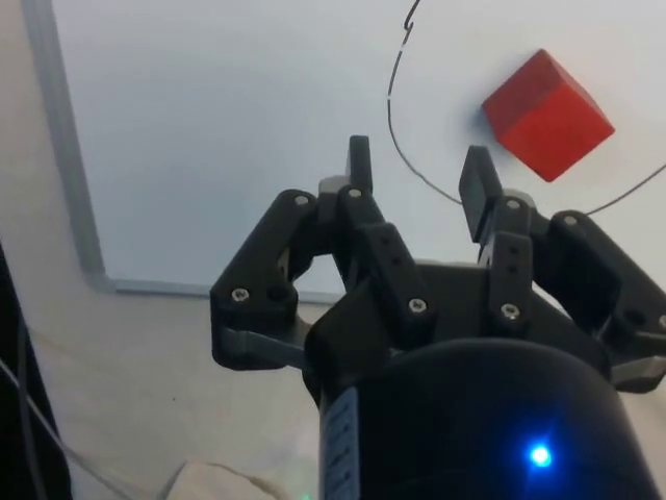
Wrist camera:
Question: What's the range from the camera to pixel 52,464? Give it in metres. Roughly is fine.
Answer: 0.86 metres

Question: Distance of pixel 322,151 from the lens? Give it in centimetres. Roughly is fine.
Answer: 44 centimetres

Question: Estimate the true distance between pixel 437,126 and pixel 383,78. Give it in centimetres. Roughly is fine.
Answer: 5 centimetres

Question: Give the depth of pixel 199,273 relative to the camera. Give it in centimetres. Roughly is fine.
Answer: 52 centimetres

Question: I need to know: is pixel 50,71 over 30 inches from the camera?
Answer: no

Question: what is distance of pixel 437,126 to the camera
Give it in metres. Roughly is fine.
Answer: 0.43 metres

